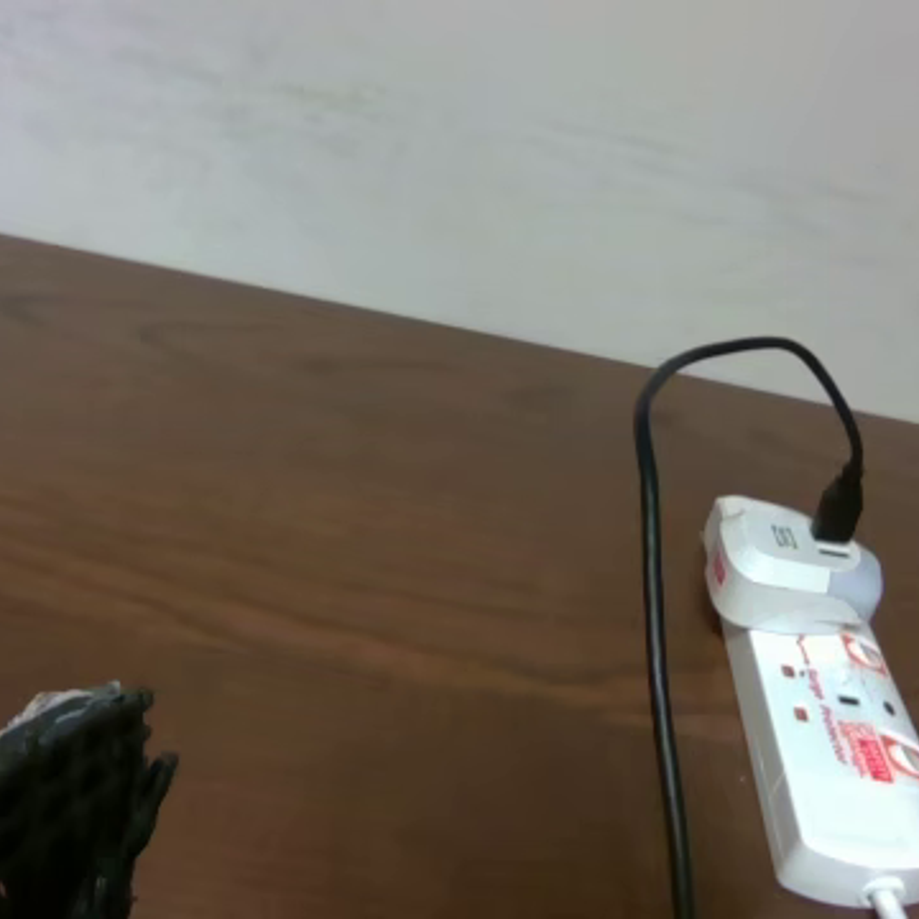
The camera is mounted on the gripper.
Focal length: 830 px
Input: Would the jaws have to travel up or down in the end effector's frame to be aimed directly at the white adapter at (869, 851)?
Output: Down.
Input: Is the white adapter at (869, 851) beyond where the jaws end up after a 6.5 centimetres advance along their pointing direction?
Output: Yes.
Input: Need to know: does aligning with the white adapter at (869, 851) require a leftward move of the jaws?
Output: No.
